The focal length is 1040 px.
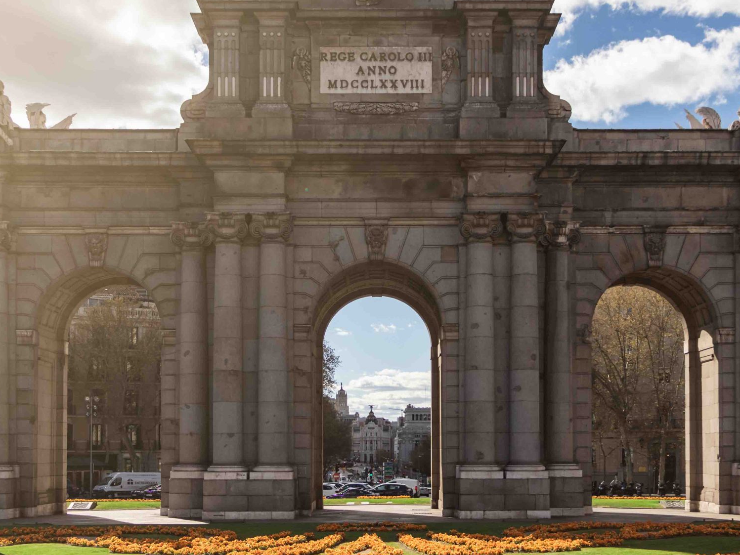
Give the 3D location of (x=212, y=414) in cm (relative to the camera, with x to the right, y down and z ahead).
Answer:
(-515, 449, 3408)

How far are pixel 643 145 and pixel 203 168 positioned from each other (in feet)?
50.5

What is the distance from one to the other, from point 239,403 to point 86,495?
43.9m

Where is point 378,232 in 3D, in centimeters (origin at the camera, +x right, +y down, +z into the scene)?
(30, -149, 3435)

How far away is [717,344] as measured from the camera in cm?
3647

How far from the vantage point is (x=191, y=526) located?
30.8m

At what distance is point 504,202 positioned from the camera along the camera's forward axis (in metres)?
33.6

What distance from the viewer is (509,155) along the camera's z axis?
3323 cm

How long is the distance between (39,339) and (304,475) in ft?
34.1

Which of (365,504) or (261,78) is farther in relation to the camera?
(365,504)

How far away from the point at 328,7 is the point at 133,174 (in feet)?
28.7

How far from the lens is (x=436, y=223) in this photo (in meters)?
34.3

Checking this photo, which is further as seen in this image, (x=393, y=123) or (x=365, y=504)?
(x=365, y=504)

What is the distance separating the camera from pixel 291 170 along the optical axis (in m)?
34.2

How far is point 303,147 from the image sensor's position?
3334 centimetres

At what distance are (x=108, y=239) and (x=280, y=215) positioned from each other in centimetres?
644

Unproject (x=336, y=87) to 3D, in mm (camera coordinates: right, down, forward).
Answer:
(-1126, -6385, 34738)

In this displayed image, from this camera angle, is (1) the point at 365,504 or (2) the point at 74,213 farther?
(1) the point at 365,504

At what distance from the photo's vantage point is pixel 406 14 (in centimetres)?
3440

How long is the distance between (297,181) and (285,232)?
6.21ft

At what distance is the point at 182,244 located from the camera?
34.8 m
